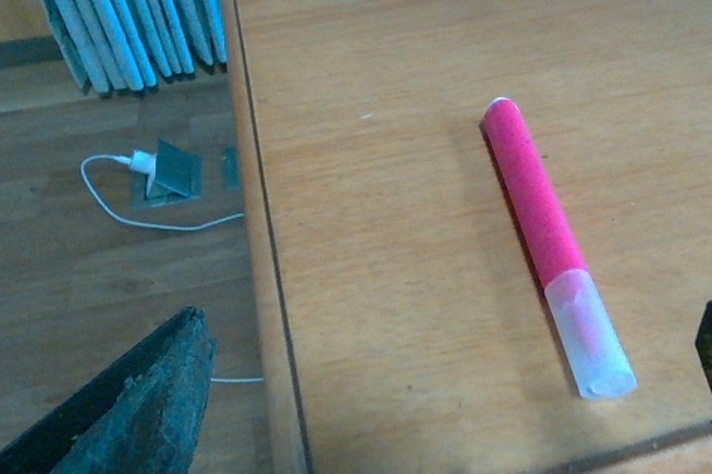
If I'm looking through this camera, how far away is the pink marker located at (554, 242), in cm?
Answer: about 19.7 cm
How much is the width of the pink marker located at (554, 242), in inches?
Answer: about 0.6 in
